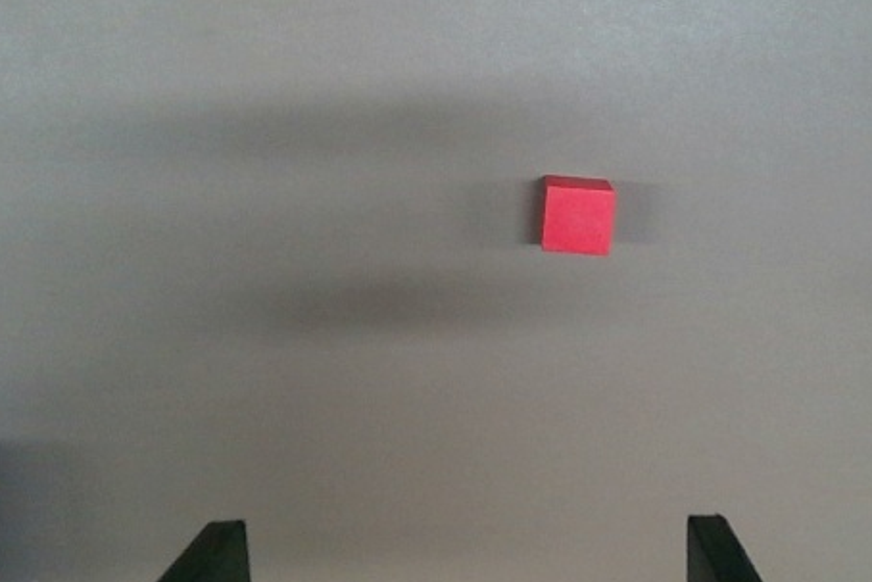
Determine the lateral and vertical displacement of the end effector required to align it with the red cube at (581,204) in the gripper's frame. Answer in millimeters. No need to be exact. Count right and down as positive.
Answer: (45, -62)
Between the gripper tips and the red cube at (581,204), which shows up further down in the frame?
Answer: the gripper tips
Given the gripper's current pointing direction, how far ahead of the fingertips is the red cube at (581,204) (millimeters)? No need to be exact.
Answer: 231
